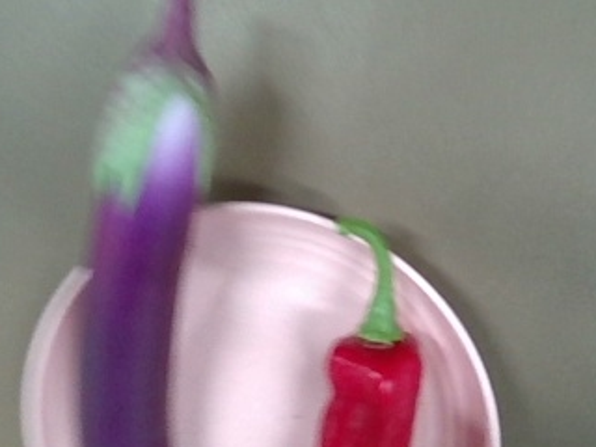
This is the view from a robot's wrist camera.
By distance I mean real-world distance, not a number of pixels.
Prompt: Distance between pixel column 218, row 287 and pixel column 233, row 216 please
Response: ~0.036 m.

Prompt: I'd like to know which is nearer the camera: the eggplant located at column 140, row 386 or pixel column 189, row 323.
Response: The eggplant located at column 140, row 386.

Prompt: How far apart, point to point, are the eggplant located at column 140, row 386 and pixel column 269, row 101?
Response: ~0.123 m.

